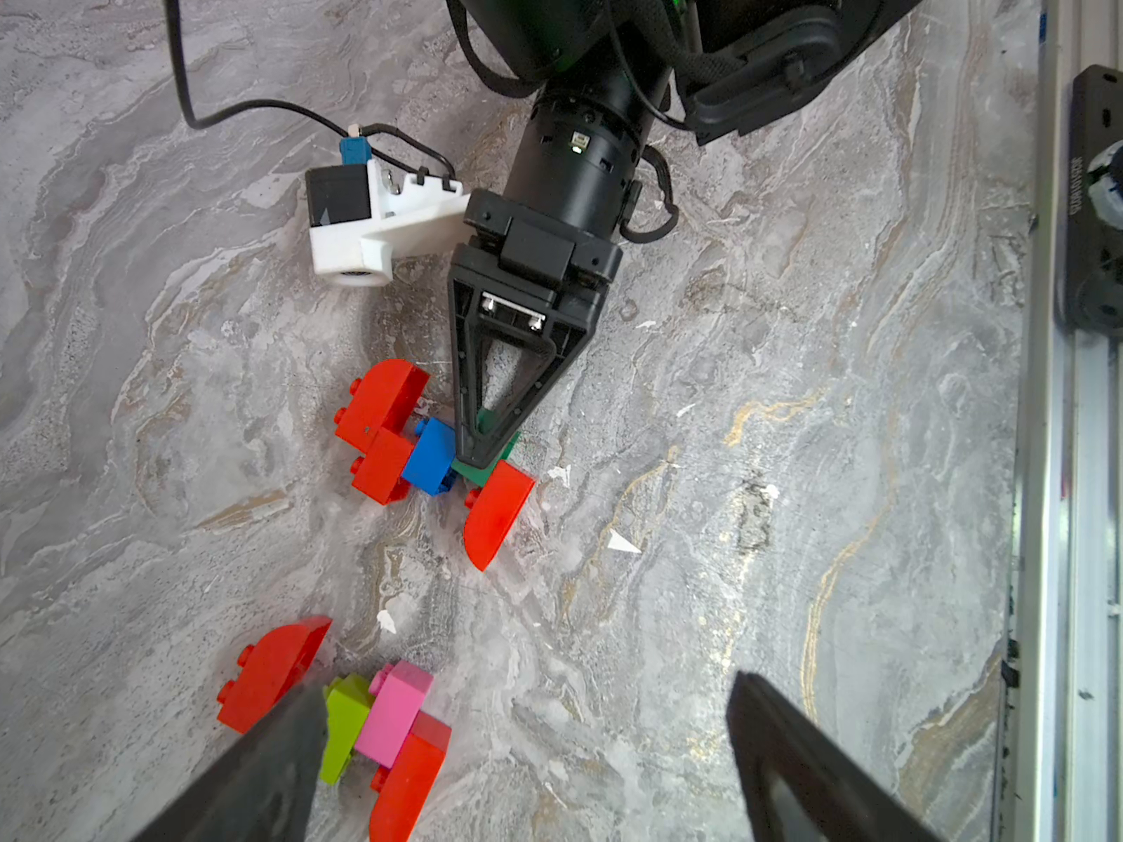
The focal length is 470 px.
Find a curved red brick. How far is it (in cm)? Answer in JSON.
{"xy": [496, 510], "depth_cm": 22.7}
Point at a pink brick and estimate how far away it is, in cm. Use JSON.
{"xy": [394, 703], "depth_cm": 21.2}
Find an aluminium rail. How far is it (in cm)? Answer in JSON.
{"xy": [1061, 510], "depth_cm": 28.0}
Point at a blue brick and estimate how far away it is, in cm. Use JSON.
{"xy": [433, 454], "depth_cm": 22.9}
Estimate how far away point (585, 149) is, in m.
0.199
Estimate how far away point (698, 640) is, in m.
0.254
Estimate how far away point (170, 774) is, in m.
0.228
